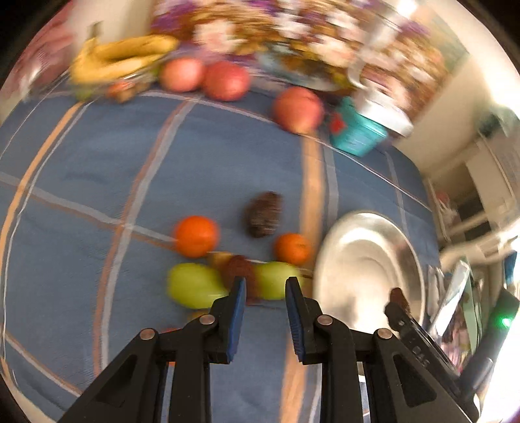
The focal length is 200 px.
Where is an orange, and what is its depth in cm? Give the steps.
Position in the image: (195, 234)
Endpoints: (195, 215), (195, 257)
Apparent size = 257 − 215 = 42 px
Actual size ≈ 3.8 cm
Depth = focal length × actual size ÷ apparent size = 200 × 3.8 ÷ 42 = 18.1 cm
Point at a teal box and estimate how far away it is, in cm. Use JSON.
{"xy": [354, 134], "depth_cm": 28.7}
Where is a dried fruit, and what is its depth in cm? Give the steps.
Position in the image: (264, 209)
Endpoints: (244, 213), (279, 215)
Apparent size = √((279 − 244)² + (215 − 213)²) = 35 px
Actual size ≈ 3.7 cm
Depth = focal length × actual size ÷ apparent size = 200 × 3.7 ÷ 35 = 21.1 cm
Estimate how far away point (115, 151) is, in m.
0.195
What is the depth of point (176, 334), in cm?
6.7
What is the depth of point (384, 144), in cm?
37.0
